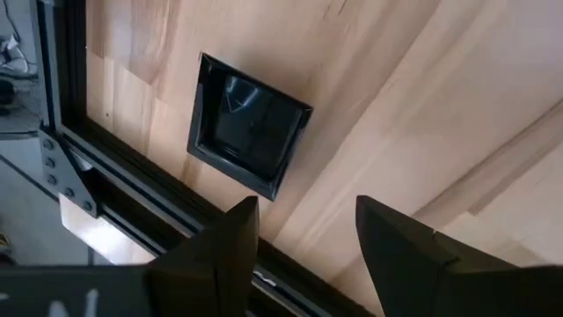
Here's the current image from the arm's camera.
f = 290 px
Operator: I need to know if the point at 243,70 is closer than 88 millimetres to the camera. Reply YES or NO.
Robot: NO
Operator: What's the distance to the point at 158,246 from the camera position?
Robot: 241 millimetres
Operator: Tell me how far into the scene the point at 272,83 sits, measured from the camera.
Robot: 148 millimetres
Operator: Camera-to-point at 255,30 range?
Robot: 139 millimetres
Operator: If you measured from the camera, would the point at 121,73 or the point at 229,49 be closer?
Robot: The point at 229,49
Operator: Distance of the point at 307,70 from the lens?
Robot: 138 millimetres
